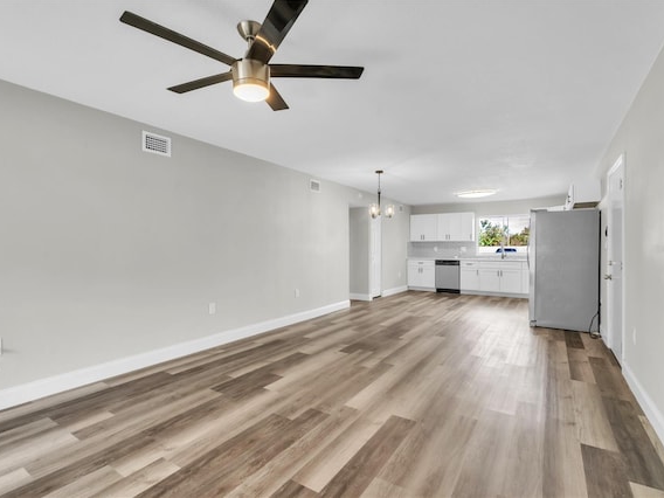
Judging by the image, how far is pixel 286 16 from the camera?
4.68 feet

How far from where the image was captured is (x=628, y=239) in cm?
304

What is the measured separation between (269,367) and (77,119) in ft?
9.37

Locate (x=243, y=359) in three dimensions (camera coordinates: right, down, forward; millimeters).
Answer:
(-948, 1182, 3571)

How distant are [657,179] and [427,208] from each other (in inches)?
299

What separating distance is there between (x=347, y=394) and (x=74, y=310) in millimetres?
2449

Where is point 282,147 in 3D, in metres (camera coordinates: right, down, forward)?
(-0.63, -1.27, 4.19)

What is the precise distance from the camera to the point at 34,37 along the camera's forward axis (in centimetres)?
199

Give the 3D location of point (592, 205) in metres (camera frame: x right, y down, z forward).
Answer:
(3.72, -0.63, 4.94)

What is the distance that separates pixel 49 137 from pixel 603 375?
533 centimetres

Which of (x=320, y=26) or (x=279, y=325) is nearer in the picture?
(x=320, y=26)

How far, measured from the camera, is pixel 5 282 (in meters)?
2.48

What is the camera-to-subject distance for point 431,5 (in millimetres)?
1748

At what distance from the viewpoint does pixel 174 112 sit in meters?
3.10

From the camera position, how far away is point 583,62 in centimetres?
233

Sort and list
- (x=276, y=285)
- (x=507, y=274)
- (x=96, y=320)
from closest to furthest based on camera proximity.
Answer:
1. (x=96, y=320)
2. (x=276, y=285)
3. (x=507, y=274)

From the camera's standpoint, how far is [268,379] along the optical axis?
120 inches

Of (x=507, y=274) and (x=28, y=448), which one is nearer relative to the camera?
(x=28, y=448)

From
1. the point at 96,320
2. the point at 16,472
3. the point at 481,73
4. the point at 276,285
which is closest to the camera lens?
the point at 16,472

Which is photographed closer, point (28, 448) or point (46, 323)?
point (28, 448)

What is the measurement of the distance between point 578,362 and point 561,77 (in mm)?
2794

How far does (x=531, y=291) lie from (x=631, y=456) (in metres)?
3.46

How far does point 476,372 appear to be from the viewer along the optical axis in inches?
129
